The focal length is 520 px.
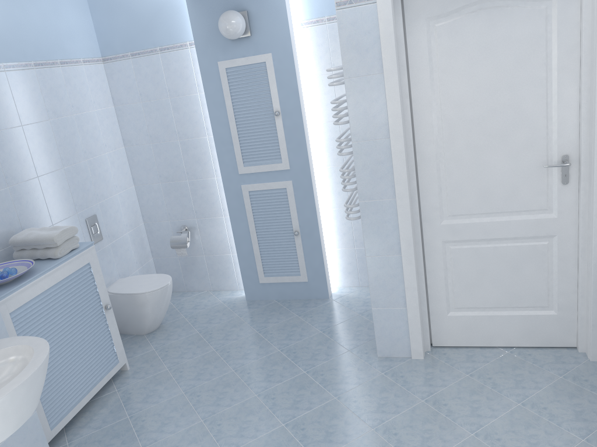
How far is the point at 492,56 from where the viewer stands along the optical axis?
2.57m

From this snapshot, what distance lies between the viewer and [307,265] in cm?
399

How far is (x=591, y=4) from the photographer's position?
2.36 metres

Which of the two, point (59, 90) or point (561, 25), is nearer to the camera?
point (561, 25)

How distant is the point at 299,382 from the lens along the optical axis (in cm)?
304

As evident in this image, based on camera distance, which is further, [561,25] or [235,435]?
[235,435]

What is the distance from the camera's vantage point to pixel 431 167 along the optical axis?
2825 mm

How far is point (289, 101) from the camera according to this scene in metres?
3.60

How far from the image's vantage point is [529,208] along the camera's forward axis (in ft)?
9.09

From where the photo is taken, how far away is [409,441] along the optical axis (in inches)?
97.0

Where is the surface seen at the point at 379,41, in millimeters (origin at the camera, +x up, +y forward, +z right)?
(907, 2573, 402)

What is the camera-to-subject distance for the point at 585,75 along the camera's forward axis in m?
2.46

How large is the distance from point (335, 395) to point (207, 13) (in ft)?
8.61

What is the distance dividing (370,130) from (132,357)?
7.52ft

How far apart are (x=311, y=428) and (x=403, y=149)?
152 centimetres

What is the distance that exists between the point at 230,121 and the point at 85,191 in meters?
1.18

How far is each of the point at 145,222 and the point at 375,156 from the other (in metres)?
2.46

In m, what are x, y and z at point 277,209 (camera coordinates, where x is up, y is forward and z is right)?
(0.11, 3.89, -0.16)

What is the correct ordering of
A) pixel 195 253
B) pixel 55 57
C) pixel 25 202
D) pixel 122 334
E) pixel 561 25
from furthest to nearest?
pixel 195 253, pixel 122 334, pixel 55 57, pixel 25 202, pixel 561 25

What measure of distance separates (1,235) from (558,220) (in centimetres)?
315

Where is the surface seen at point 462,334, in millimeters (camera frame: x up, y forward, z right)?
(-666, 3102, 985)

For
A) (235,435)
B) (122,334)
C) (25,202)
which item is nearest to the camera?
(235,435)

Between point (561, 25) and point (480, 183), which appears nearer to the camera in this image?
point (561, 25)
